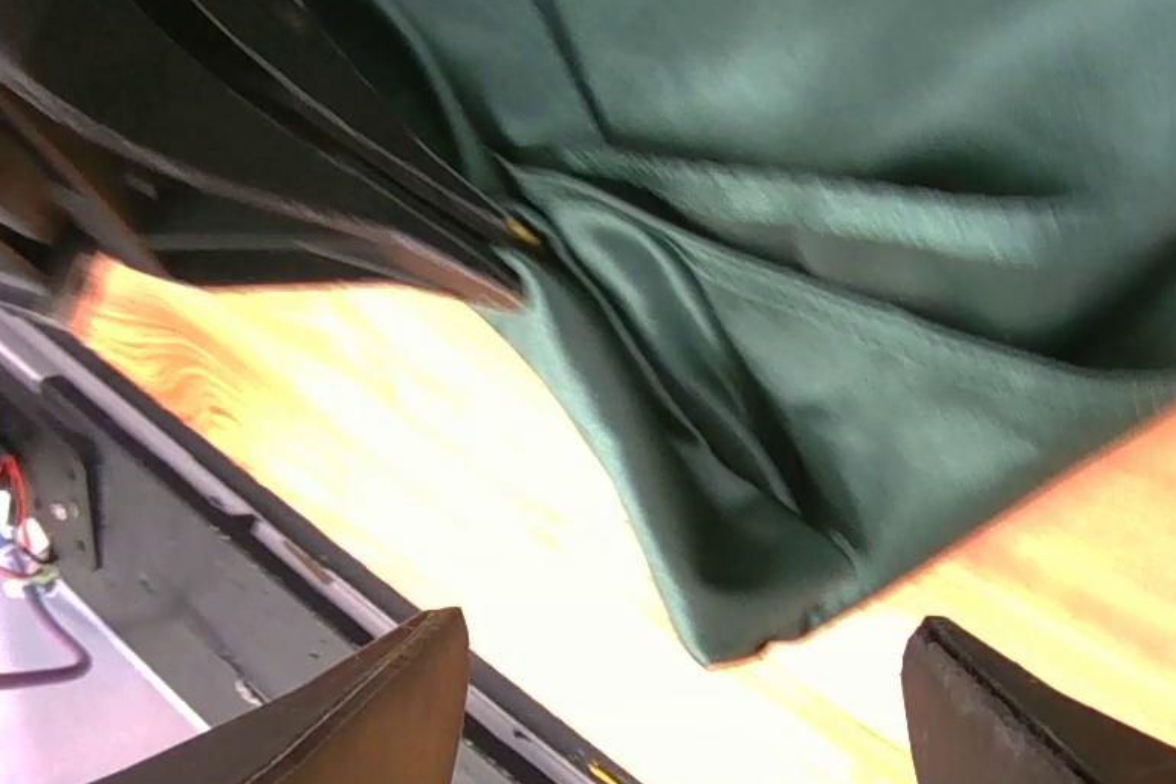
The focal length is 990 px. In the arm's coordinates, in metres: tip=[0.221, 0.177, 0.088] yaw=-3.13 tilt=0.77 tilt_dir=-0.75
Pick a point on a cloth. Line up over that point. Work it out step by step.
Cloth: pixel (917, 199)
Going straight down, the gripper lands at: (882, 490)
Offset right in the image ≈ 0.004 m
Offset up in the image ≈ 0.058 m
Image right, in the arm's axes = (cos(yaw), sin(yaw)) = (cos(-3.13), sin(-3.13)) = (-1.000, -0.012)
Image up, in the arm's axes = (-sin(yaw), cos(yaw)) = (0.012, -1.000)
Move = offset right × image right + offset up × image up = 0.004 × (-1.000, -0.012) + 0.058 × (0.012, -1.000) = (-0.003, -0.058) m
Target = tip + move = (0.221, 0.177) + (-0.003, -0.058) = (0.218, 0.119) m
Distance to move = √((-0.003)² + (-0.058)²) = 0.058 m
Lined up to begin with (within 0.02 m)? 0.058 ≥ 0.02, so no
